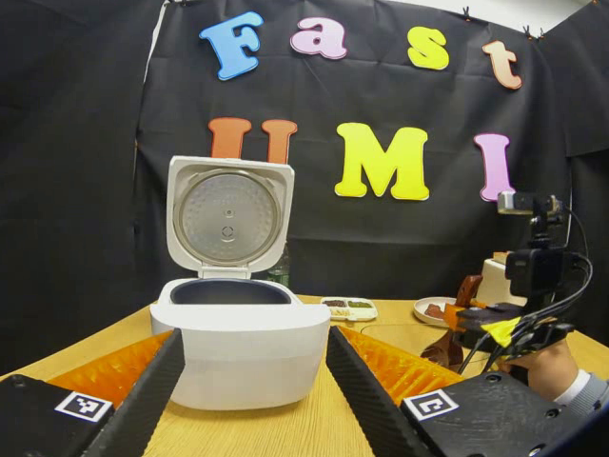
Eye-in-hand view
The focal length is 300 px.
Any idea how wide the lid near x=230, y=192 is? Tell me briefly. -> To fit around the lid near x=230, y=192, the fingers should spread 22.0 cm.
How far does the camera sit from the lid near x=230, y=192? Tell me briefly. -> The lid near x=230, y=192 sits 53.1 cm from the camera.
